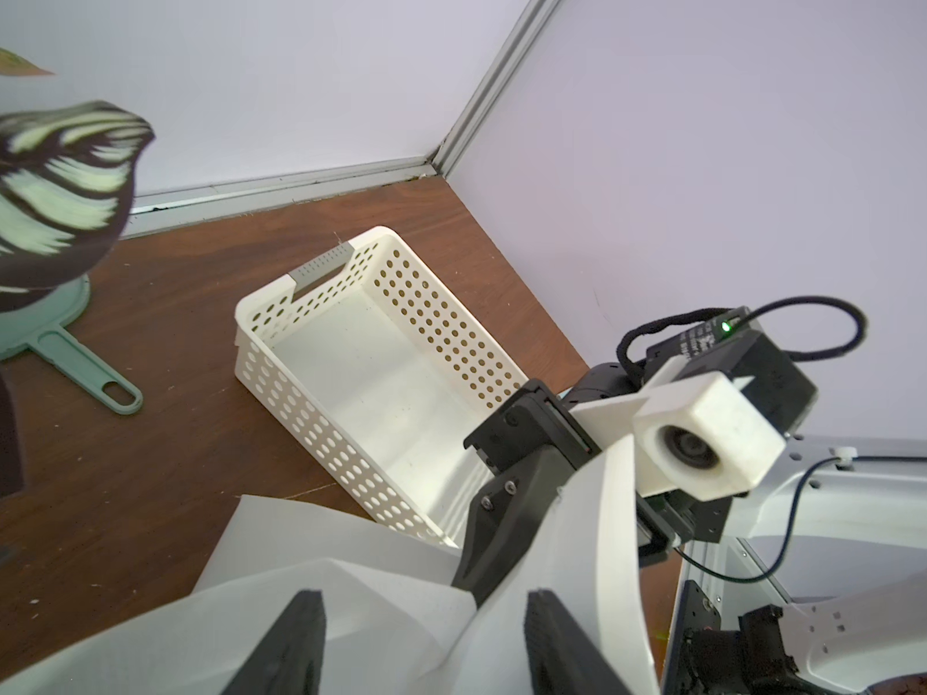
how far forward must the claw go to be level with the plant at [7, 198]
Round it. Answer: 5 centimeters or so.
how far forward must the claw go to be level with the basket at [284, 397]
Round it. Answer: 22 centimeters or so.
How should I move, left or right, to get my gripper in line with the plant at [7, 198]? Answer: Left, that's it.
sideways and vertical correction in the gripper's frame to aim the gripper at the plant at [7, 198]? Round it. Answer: Shift 11 centimeters left and 8 centimeters up.
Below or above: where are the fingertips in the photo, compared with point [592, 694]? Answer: In the photo, the fingertips are above point [592, 694].
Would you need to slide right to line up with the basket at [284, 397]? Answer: no
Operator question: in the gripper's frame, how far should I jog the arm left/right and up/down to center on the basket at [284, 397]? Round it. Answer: Move 12 centimeters left and 7 centimeters down.
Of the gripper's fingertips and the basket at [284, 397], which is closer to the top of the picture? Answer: The basket at [284, 397] is closer to the top edge than the gripper's fingertips.
